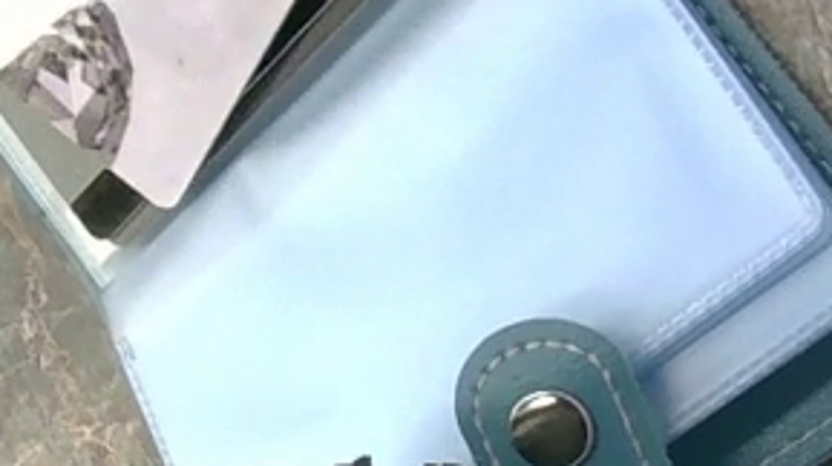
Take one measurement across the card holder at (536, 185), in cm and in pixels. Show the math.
True size ≈ 10.0 cm
Opposite edges: (153, 432), (775, 64)
Size in the image = sqrt((775 - 153)^2 + (432 - 64)^2) = 723 px
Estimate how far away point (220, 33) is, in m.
0.169
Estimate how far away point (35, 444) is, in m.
0.213
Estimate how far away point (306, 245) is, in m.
0.171
